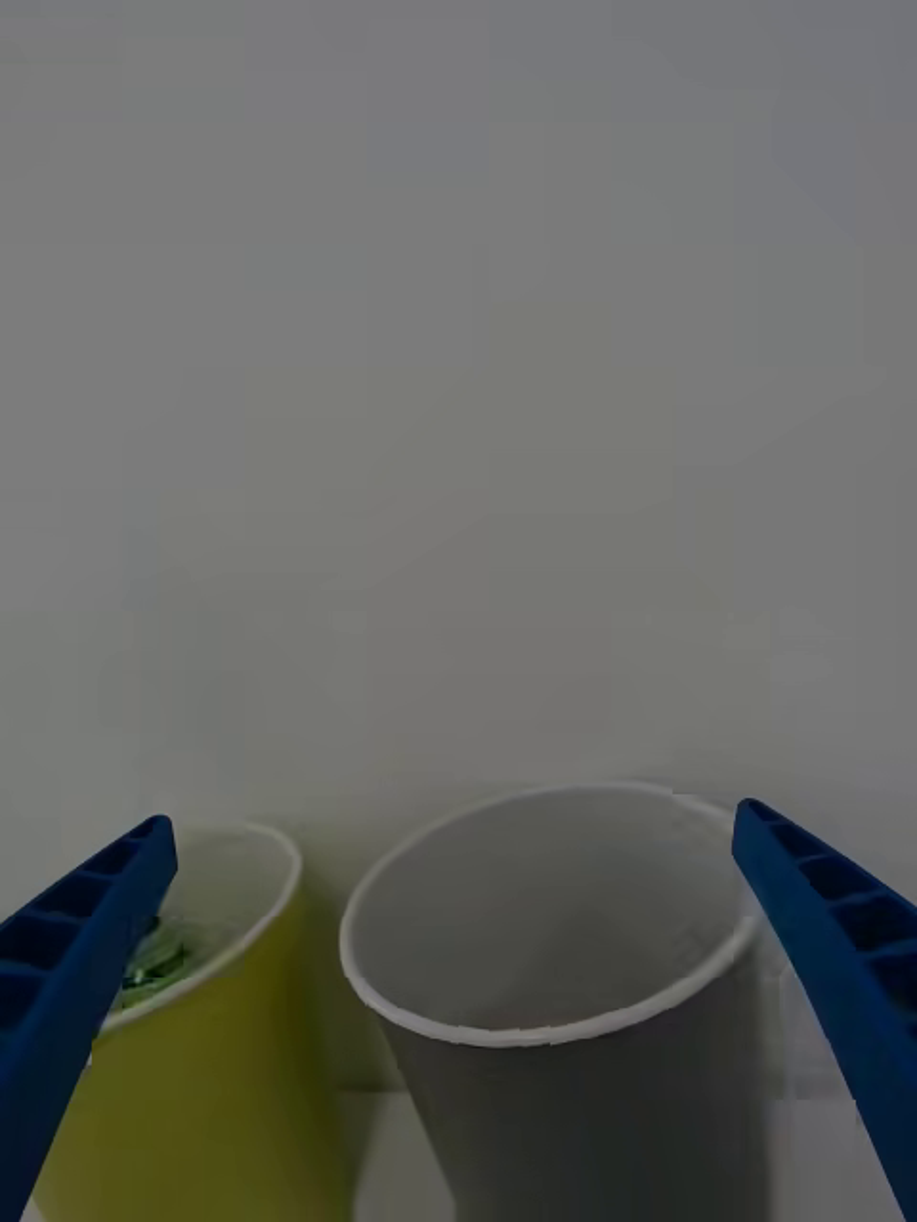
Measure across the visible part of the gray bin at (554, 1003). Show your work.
Actual size ≈ 16.8 cm
Edge pixels: (381, 1017), (757, 1000)
Apparent size = √((757 − 381)² + (1017 − 1000)²) = 376 px
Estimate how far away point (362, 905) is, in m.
0.40
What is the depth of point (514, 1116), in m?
0.30
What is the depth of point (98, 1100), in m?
0.35
